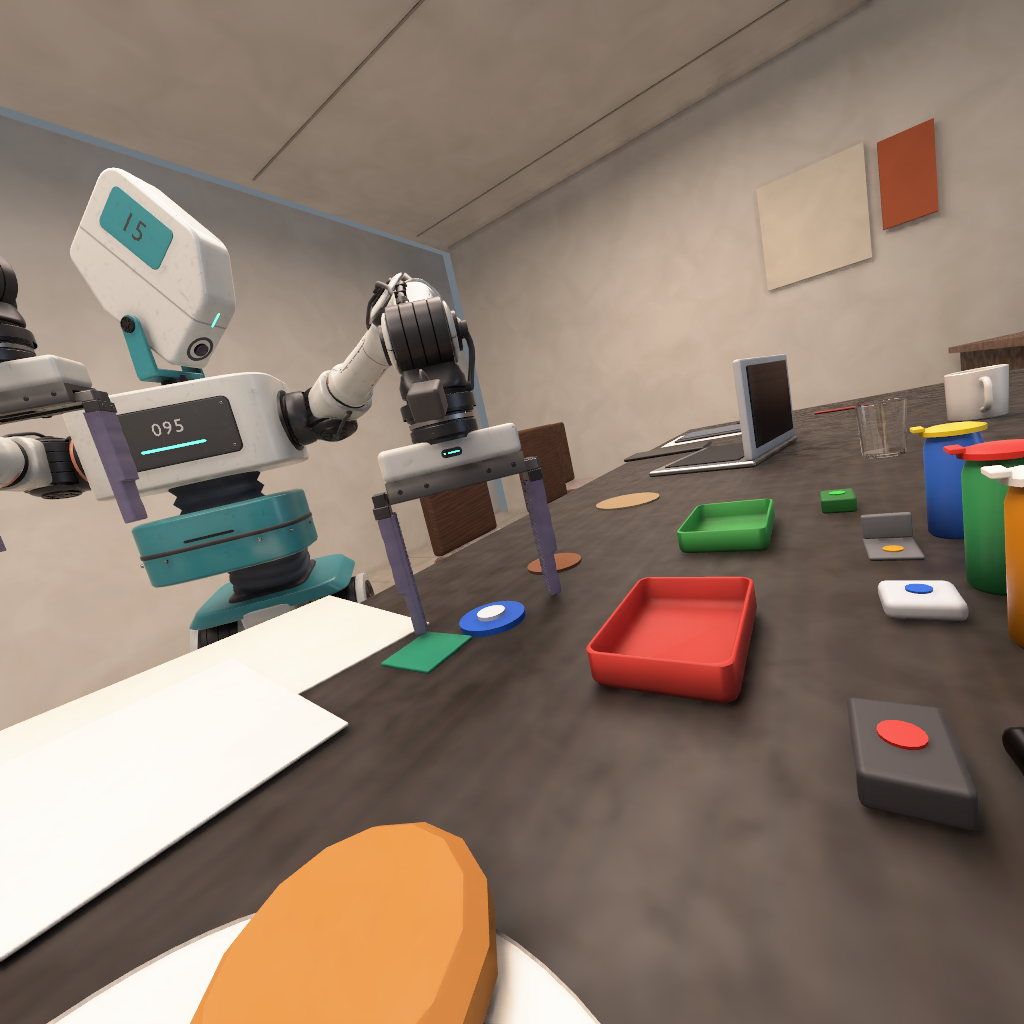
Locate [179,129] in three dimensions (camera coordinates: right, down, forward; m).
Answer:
(-2.010, -2.312, 2.666)

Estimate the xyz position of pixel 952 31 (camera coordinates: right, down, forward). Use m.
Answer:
(2.728, -2.976, 2.732)

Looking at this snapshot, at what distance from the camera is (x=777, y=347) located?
11.878 feet

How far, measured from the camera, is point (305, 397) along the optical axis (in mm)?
843

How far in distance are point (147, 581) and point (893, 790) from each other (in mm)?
3521

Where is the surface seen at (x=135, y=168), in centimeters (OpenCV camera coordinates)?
(-244.1, -222.7, 286.0)

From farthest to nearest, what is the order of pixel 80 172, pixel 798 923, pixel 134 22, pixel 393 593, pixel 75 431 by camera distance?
1. pixel 80 172
2. pixel 134 22
3. pixel 75 431
4. pixel 393 593
5. pixel 798 923

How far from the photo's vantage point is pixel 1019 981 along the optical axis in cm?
11.9

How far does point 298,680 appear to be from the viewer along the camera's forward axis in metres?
0.394

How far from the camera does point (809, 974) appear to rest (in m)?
0.130

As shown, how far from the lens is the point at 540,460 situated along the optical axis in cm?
256.9

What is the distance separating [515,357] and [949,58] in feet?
11.917

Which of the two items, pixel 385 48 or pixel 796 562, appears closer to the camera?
pixel 796 562

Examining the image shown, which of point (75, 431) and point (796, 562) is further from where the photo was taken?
point (75, 431)

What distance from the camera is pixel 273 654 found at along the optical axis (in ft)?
1.543

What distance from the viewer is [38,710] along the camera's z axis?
230.8 centimetres

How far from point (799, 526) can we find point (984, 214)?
161.01 inches

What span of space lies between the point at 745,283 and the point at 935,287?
47.52 inches

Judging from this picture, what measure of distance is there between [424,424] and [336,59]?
3.308 metres

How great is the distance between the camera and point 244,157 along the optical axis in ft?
9.851

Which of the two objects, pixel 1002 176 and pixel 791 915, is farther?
pixel 1002 176

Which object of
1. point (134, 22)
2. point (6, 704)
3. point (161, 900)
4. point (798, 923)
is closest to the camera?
point (798, 923)

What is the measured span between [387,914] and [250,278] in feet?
14.033
